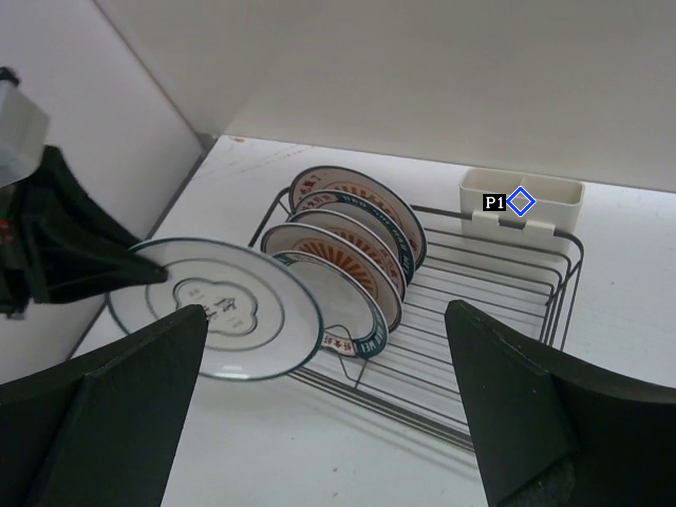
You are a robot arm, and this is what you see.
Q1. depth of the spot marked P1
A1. 44.1 centimeters

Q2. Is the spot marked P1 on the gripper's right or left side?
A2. Right

